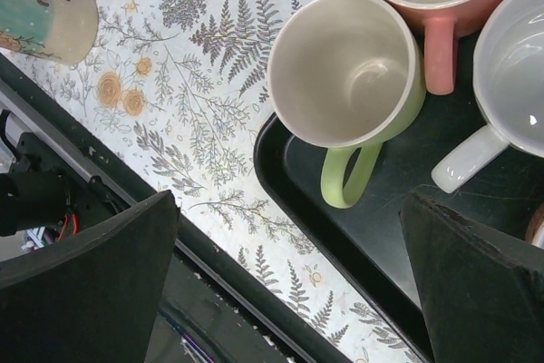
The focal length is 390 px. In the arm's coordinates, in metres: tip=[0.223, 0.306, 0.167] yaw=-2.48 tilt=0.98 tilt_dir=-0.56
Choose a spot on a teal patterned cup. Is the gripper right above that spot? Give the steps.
Teal patterned cup: at (10, 6)
Where the gripper would land: (371, 180)
Error right in the picture ≈ -0.317 m
Error up in the picture ≈ 0.154 m
Picture right, in the arm's axes = (cos(yaw), sin(yaw)) = (cos(-2.48), sin(-2.48)) = (-0.789, -0.614)
Picture up, in the arm's axes = (-sin(yaw), cos(yaw)) = (0.614, -0.789)
Move = error right · picture right + error up · picture up = -0.317 · (-0.789, -0.614) + 0.154 · (0.614, -0.789) = (0.345, 0.073) m
Target = tip + move = (0.223, 0.306) + (0.345, 0.073) = (0.568, 0.379) m
Distance to move = √(0.345² + 0.073²) = 0.353 m
Lined up (within 0.02 m)? 0.353 ≥ 0.02, so no
